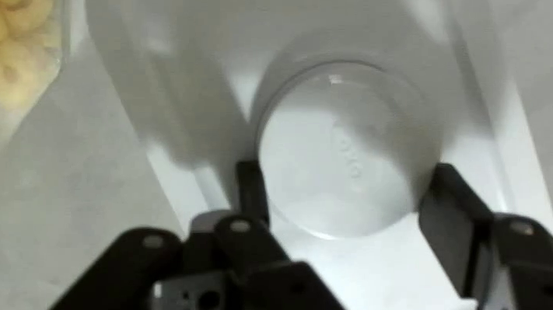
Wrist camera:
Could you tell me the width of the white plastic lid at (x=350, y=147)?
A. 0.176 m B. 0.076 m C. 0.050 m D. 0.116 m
C
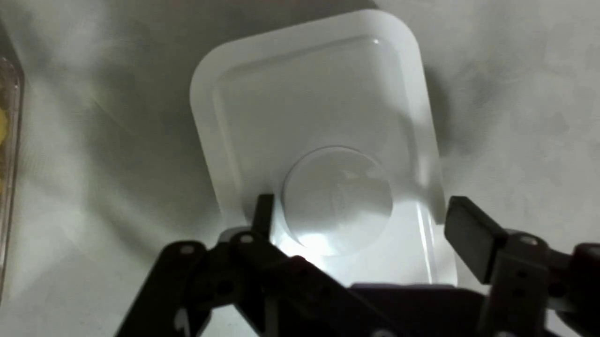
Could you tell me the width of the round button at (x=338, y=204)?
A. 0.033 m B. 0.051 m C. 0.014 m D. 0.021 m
B
